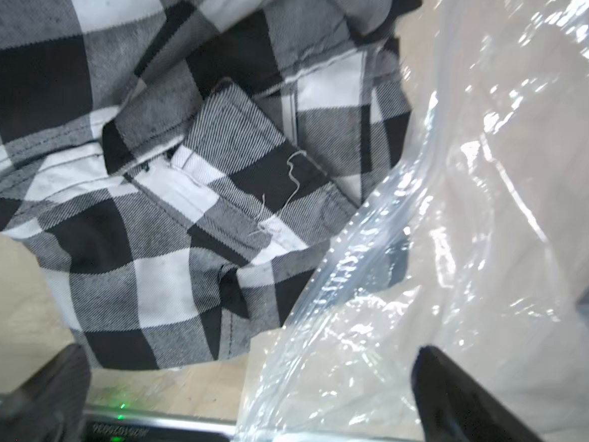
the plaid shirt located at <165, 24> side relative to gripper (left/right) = left
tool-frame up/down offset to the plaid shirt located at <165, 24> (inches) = up 3.0
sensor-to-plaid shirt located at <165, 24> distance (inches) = 6.2
